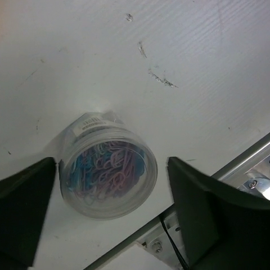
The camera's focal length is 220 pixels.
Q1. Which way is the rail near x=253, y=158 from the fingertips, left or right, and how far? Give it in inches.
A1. right by 5.6

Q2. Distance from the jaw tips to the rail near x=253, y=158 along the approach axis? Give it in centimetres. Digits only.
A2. 4.1

